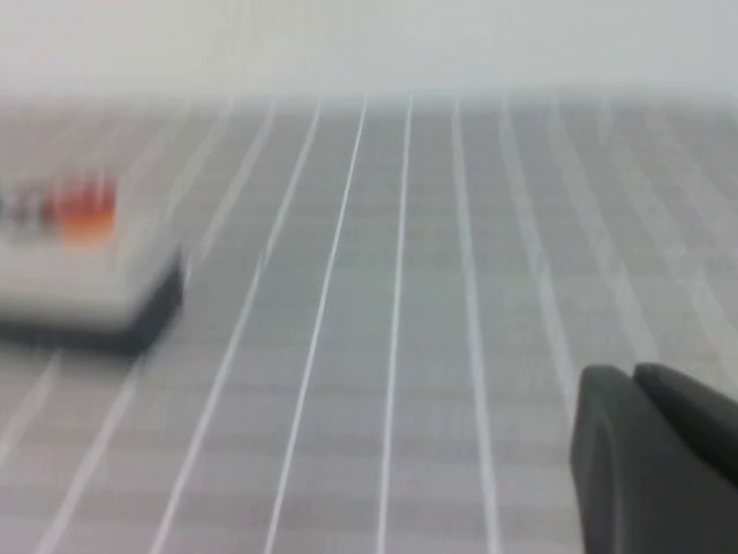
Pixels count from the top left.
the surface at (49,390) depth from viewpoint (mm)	380
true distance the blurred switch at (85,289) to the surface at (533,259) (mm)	288
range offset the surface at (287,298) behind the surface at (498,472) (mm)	123
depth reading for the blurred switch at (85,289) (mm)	375
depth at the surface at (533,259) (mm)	482
